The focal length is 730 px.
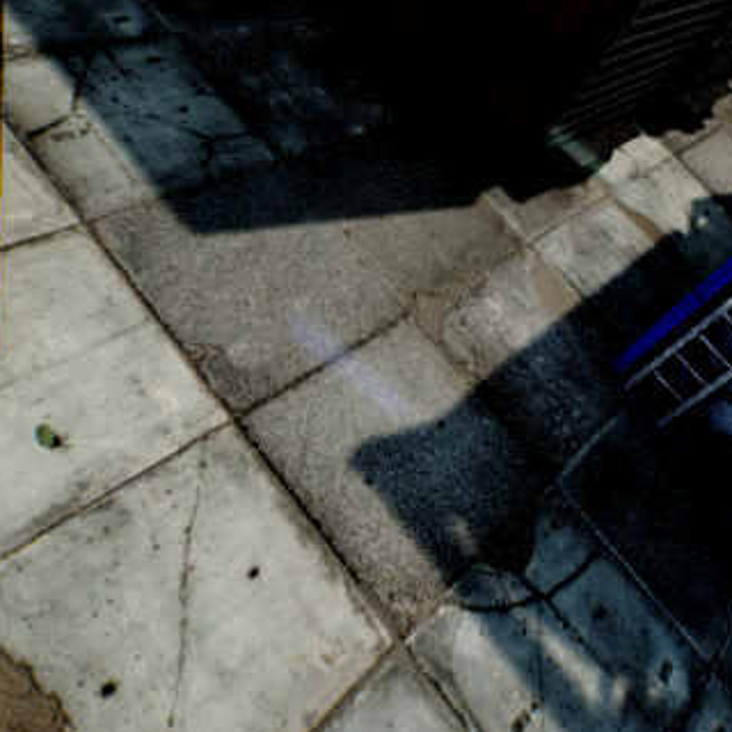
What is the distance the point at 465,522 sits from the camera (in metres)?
6.13

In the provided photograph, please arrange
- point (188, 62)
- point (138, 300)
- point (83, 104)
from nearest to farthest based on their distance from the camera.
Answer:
point (138, 300) < point (83, 104) < point (188, 62)

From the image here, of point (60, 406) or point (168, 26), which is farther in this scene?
point (168, 26)

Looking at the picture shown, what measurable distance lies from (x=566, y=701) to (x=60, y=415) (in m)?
4.16

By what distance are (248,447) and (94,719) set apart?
183 centimetres

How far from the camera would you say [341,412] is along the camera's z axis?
6238mm

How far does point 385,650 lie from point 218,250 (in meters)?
3.48

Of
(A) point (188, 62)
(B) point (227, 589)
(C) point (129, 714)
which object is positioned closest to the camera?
(C) point (129, 714)

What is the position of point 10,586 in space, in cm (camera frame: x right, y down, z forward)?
(-202, 123, 497)

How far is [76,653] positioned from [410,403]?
2.89 meters

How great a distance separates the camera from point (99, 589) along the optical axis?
5.11 metres

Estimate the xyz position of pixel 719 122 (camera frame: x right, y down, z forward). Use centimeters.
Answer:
(605, -417, 1134)

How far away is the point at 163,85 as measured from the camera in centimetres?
731

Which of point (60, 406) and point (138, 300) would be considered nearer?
point (60, 406)

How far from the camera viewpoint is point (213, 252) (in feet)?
21.6

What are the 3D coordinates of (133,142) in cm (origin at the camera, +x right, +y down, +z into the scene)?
(-207, -206, 685)

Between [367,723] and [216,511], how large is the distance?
5.60ft

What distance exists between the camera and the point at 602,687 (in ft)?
19.2

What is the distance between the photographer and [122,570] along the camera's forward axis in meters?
5.20

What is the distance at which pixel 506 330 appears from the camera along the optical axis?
7.29 metres

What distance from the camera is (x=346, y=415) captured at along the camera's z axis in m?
6.24

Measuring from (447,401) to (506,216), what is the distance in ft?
8.79

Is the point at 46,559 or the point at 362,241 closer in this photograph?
the point at 46,559
